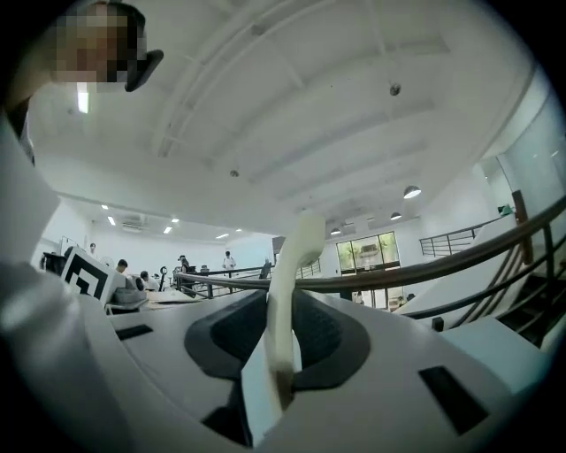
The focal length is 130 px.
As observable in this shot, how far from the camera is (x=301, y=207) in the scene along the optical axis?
20.968 ft

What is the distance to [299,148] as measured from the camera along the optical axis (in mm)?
3281

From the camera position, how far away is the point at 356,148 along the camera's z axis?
3214 mm

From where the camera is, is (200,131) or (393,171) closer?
(200,131)

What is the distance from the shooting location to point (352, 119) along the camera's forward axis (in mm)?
2417

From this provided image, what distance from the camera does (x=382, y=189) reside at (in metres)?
4.843

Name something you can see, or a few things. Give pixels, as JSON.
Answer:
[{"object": "cream handset", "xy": [296, 249]}]

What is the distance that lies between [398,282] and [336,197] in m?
5.630

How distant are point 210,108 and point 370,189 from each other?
19.394 feet

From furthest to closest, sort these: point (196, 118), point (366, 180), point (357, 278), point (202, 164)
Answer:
point (366, 180)
point (202, 164)
point (196, 118)
point (357, 278)

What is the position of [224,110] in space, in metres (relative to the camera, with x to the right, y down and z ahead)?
(-1.116, -2.156, 1.959)

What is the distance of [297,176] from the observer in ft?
14.453

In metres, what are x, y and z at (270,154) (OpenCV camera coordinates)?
(-0.351, -1.899, 3.408)

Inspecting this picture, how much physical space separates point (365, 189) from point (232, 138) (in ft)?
17.007

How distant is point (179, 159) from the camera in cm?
270.4

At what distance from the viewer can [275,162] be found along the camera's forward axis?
3.708 meters

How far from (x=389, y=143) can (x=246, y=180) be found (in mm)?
4602

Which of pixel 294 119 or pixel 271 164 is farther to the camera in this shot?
pixel 271 164
